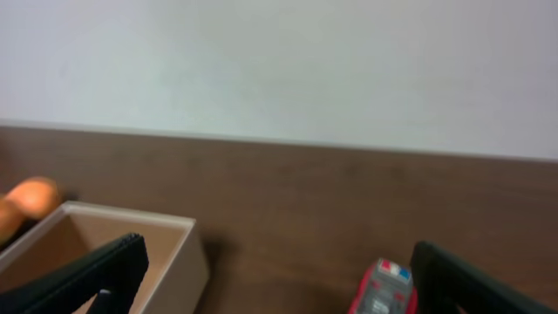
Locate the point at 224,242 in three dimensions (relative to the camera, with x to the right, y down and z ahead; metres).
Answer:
(-0.076, 0.127, 0.415)

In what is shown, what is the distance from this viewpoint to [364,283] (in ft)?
0.943

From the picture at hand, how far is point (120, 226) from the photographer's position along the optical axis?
1.097ft

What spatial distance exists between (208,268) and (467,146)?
535mm

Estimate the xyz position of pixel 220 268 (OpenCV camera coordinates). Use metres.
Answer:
(-0.076, 0.151, 0.379)

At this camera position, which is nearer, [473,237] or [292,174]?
[473,237]

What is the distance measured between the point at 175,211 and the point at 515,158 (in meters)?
0.642

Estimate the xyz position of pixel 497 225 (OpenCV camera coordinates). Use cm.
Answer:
(32.5, 10.2, 41.2)

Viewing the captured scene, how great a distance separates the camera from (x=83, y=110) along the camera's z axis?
75.2 centimetres

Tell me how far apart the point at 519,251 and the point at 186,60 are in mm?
653

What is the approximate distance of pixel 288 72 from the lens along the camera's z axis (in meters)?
0.563

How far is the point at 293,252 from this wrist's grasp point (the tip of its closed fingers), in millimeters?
317

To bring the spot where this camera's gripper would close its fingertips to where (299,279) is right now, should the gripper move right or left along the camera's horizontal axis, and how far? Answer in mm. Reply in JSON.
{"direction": "right", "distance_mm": 30}

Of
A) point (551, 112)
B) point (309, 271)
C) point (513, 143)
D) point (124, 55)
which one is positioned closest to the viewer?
point (309, 271)

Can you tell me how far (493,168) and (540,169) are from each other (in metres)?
0.080

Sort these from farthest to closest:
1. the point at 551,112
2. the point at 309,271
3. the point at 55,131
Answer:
1. the point at 55,131
2. the point at 551,112
3. the point at 309,271

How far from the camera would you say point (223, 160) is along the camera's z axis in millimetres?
590

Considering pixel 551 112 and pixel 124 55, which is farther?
pixel 124 55

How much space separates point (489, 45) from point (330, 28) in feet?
0.854

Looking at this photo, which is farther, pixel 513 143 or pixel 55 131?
pixel 55 131

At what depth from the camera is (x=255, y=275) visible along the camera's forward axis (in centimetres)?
36.8

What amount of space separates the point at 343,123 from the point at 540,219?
13.76 inches

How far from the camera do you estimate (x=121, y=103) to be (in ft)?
2.317

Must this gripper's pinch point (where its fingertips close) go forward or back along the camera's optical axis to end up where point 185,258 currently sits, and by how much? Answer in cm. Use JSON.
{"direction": "forward", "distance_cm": 20.4}

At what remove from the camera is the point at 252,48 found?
552 millimetres

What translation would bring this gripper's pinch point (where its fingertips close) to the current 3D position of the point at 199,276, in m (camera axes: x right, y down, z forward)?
(-0.092, 0.109, 0.243)

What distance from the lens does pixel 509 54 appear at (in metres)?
0.457
